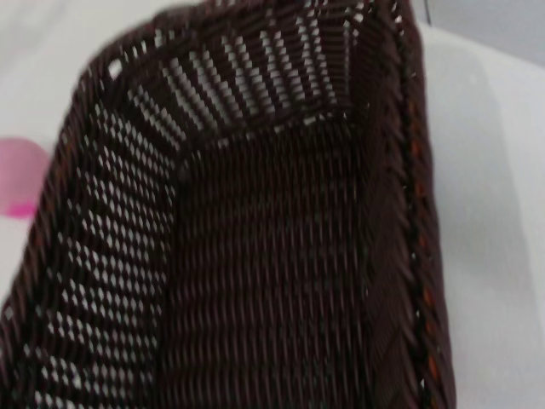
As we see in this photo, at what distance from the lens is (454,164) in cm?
35.0

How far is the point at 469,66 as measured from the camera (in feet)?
1.251

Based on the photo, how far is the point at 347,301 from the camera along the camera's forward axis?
1.054 feet

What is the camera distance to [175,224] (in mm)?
399

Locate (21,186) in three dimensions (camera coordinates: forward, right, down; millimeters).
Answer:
(454, -223, -17)

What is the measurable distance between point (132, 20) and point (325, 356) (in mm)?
421

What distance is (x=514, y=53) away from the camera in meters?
0.362

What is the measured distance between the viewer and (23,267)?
0.276 m

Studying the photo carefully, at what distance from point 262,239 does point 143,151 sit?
113 mm

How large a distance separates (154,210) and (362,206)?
0.509ft

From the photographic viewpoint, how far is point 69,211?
306mm

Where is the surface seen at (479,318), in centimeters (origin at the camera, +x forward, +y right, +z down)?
(30.1, 11.7, 6.5)

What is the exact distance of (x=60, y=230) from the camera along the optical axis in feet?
0.975

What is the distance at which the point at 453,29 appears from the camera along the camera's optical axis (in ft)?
1.267

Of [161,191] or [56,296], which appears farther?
[161,191]

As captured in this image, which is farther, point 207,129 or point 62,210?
point 207,129

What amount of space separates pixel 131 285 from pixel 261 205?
0.106 m

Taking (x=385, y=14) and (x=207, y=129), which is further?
(x=207, y=129)

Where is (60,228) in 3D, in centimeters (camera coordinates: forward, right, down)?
(29.8, -12.5, 1.3)

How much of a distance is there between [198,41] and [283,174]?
0.362ft

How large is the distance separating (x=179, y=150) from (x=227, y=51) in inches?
3.99
